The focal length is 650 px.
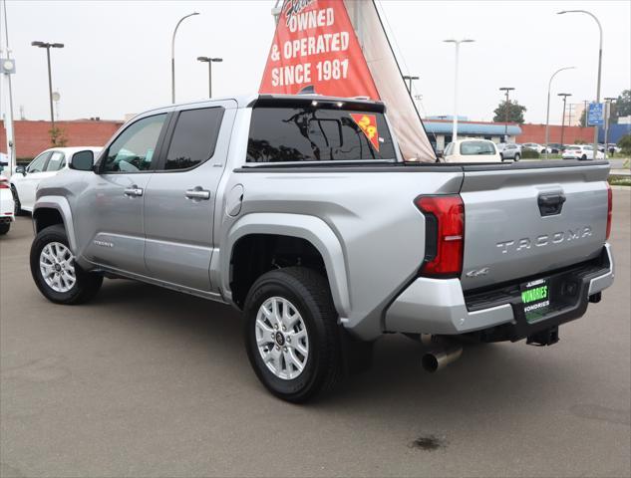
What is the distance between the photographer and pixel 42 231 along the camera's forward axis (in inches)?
255

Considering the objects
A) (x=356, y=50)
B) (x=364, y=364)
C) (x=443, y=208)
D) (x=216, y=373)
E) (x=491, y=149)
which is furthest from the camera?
(x=491, y=149)

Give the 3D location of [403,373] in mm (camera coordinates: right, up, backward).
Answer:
(627, -965, -4613)

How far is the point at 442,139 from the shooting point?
71750 mm

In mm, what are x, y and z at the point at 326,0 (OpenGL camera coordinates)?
(168, 3661, -9898)

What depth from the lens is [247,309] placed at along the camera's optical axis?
13.8 feet

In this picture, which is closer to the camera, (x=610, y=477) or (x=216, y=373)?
(x=610, y=477)

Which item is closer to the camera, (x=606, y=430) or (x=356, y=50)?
(x=606, y=430)

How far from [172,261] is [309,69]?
6308 millimetres

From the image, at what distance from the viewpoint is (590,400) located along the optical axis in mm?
4109

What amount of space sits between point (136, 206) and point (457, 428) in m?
3.01

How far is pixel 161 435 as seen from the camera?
3566mm

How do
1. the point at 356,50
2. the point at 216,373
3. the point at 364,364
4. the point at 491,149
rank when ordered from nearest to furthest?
the point at 364,364 → the point at 216,373 → the point at 356,50 → the point at 491,149

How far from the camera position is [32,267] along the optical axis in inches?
257

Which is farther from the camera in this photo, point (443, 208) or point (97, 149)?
point (97, 149)

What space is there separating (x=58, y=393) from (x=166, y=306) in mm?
2356

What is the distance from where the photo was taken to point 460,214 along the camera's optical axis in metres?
3.16

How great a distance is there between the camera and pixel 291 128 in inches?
188

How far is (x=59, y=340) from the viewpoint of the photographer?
531 centimetres

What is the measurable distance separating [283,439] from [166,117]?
2812mm

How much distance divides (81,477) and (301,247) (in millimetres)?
1850

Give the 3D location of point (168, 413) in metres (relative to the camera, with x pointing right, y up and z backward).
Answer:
(-0.88, -1.05, -3.86)

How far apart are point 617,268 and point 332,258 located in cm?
625
